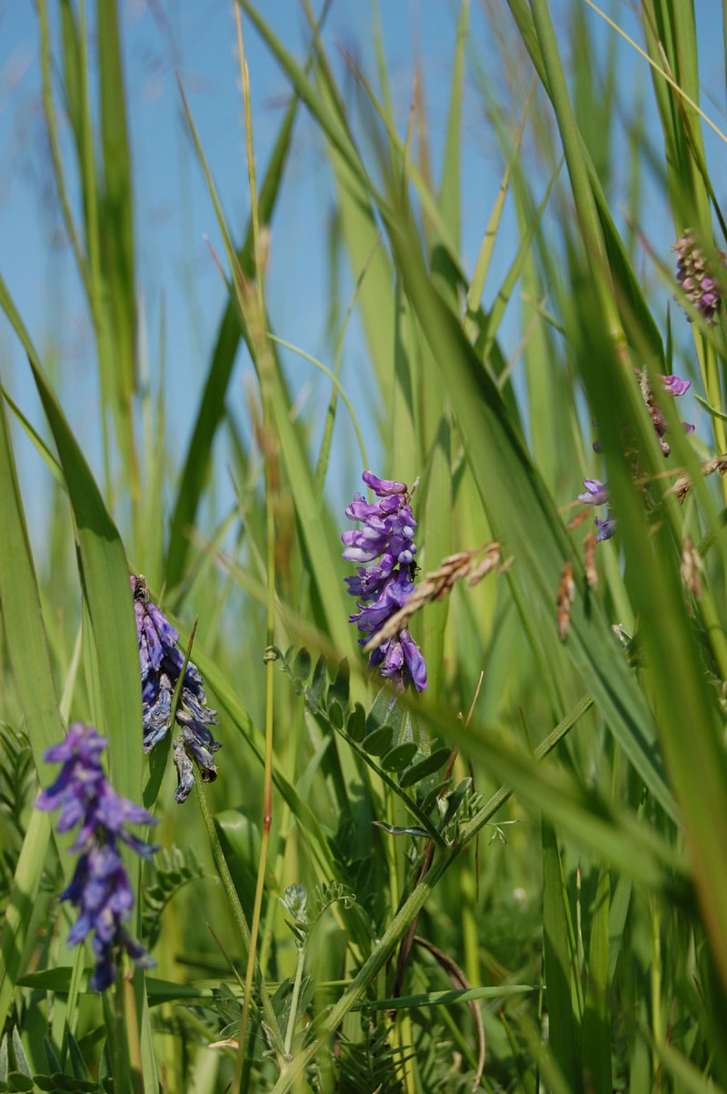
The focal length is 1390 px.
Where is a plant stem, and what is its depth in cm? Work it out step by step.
Location: (271, 549)
Edge pixels: (241, 28), (241, 1085)
Size in the image = 1085 - 28 = 1057 px
Actual size: about 21.2 cm
Depth = focal length * actual size / size in the image = 1390 * 21.2 / 1057 = 27.9 cm
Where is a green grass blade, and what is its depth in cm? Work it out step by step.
Location: (221, 372)
Edge pixels: (168, 582), (296, 100)
Size in the image = sqrt((296 - 168)^2 + (582 - 100)^2) = 499 px
Actual size: about 14.7 cm
Depth = focal length * actual size / size in the image = 1390 * 14.7 / 499 = 40.9 cm
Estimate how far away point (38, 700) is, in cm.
27.6
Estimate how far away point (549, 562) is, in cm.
23.1
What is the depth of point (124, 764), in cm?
26.1
